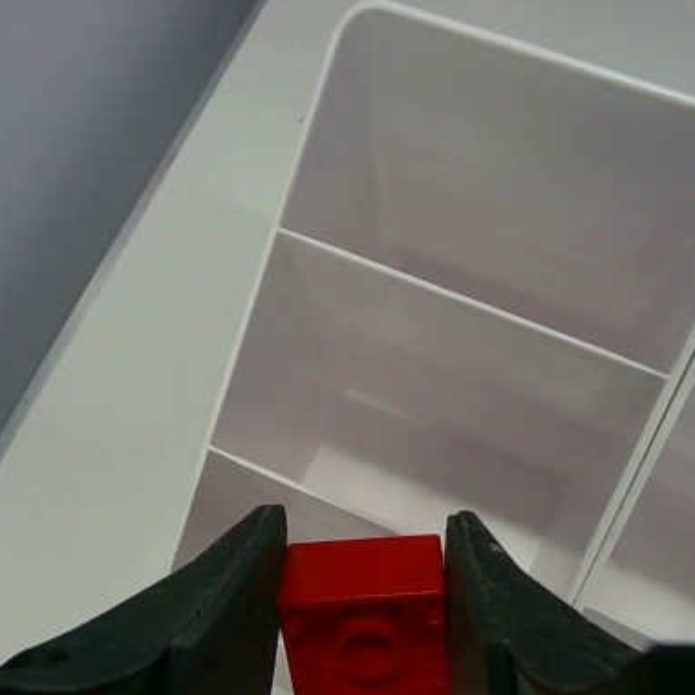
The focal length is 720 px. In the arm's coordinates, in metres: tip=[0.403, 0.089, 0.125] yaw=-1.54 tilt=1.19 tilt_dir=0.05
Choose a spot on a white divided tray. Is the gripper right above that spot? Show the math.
White divided tray: pixel (540, 68)
Going straight down, the gripper lands at: (384, 584)
Gap right in the picture ≈ 0.039 m
Gap up in the picture ≈ 0.090 m
Picture right, in the arm's axes = (cos(yaw), sin(yaw)) = (cos(-1.54), sin(-1.54)) = (0.031, -1.000)
Picture up, in the arm's axes = (-sin(yaw), cos(yaw)) = (1.000, 0.031)
Move = gap right * picture right + gap up * picture up = 0.039 * (0.031, -1.000) + 0.090 * (1.000, 0.031) = (0.091, -0.036) m
Goal = tip + move = (0.403, 0.089) + (0.091, -0.036) = (0.494, 0.053) m
Distance to move = sqrt(0.091^2 + (-0.036)^2) = 0.098 m
Lined up (within 0.02 m)? 0.098 >= 0.02, so no
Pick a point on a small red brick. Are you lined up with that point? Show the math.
Small red brick: pixel (366, 626)
Going straight down, the gripper lands at: (384, 584)
Gap right in the picture ≈ 0.003 m
Gap up in the picture ≈ -0.021 m
Picture right, in the arm's axes = (cos(yaw), sin(yaw)) = (cos(-1.54), sin(-1.54)) = (0.031, -1.000)
Picture up, in the arm's axes = (-sin(yaw), cos(yaw)) = (1.000, 0.031)
Move = gap right * picture right + gap up * picture up = 0.003 * (0.031, -1.000) + (-0.021) * (1.000, 0.031) = (-0.021, -0.004) m
Goal = tip + move = (0.403, 0.089) + (-0.021, -0.004) = (0.382, 0.085) m
Distance to move = sqrt((-0.021)^2 + (-0.004)^2) = 0.021 m
Lined up (within 0.02 m)? 0.021 >= 0.02, so no
